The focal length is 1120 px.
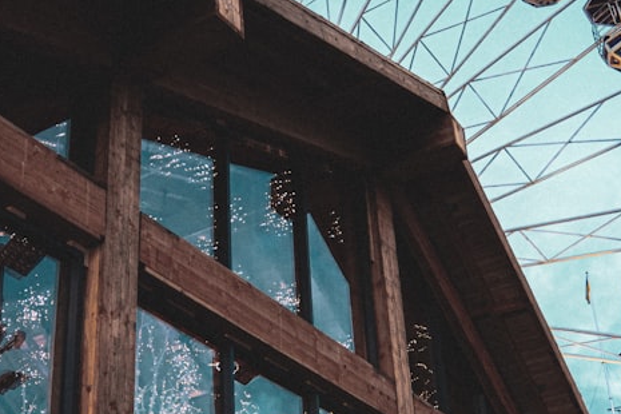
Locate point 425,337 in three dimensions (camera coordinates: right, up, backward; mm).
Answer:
(1301, -1484, -12858)

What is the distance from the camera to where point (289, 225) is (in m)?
10.9

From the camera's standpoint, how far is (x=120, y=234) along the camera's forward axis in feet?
26.4

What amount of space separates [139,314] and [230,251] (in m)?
1.57

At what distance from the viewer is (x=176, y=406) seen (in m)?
8.27

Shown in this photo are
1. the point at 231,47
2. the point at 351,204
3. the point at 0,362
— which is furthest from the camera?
the point at 351,204

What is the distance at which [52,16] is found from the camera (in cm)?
826

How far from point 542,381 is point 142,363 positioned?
7.36m

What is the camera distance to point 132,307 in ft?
25.9

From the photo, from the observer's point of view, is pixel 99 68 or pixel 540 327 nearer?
pixel 99 68

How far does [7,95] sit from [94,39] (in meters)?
0.96

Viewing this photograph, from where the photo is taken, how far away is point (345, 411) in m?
10.4

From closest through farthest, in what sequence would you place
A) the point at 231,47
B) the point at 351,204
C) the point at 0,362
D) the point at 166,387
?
the point at 0,362 → the point at 166,387 → the point at 231,47 → the point at 351,204

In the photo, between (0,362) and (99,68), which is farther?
(99,68)

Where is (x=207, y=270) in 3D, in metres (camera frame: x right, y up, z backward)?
(-0.83, -0.51, -8.98)

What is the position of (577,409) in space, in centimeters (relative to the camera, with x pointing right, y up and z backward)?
(331, -252, -1414)

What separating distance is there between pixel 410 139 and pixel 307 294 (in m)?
2.27

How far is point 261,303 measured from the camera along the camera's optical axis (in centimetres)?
949

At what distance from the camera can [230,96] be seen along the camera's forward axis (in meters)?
10.2

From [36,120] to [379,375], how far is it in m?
4.49

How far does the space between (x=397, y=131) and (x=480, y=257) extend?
84.6 inches

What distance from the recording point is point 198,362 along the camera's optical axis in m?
8.68

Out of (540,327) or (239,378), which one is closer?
(239,378)
